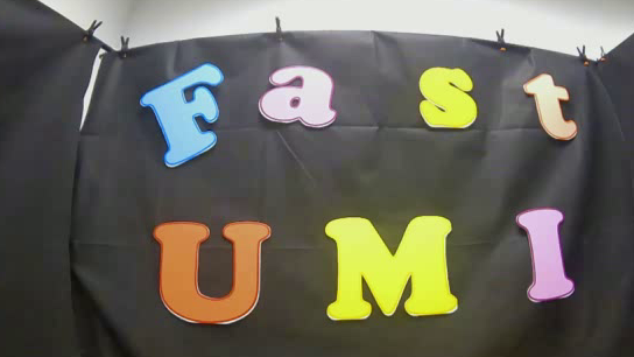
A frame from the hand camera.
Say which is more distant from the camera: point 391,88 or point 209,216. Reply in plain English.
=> The farther one is point 391,88.
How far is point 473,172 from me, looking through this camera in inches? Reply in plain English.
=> 39.0 inches.
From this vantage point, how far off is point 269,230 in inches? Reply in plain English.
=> Somewhere near 36.5 inches.
